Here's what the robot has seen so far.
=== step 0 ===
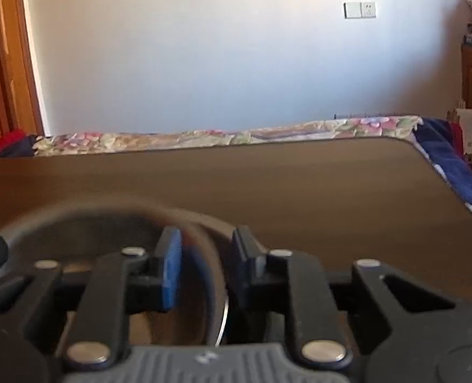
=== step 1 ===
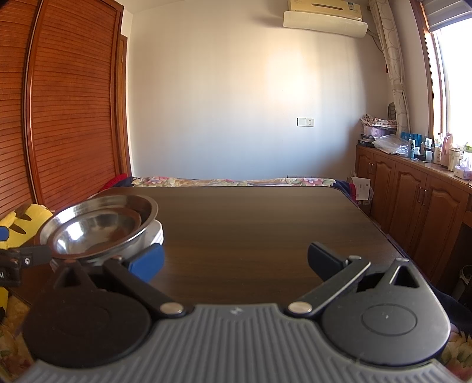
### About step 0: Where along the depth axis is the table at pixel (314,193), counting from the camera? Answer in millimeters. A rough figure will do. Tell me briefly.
I'd say 325 millimeters.

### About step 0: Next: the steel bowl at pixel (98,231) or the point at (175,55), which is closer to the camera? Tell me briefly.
The steel bowl at pixel (98,231) is closest.

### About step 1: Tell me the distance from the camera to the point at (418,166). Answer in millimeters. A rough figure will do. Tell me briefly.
Looks like 1019 millimeters.

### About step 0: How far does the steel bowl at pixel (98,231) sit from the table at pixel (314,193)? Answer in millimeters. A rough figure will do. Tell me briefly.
Estimated: 192 millimeters.

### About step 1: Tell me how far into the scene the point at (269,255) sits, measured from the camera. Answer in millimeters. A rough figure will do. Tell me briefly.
Looks like 268 millimeters.

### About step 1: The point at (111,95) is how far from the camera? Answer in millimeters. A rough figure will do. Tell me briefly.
Maybe 1124 millimeters.

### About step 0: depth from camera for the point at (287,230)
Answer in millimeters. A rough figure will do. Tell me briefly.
It's 279 millimeters away.

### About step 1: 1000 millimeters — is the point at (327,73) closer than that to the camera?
nope

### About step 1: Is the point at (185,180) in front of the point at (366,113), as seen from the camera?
yep

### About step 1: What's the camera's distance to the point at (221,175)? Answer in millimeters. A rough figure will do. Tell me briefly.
Approximately 2218 millimeters.

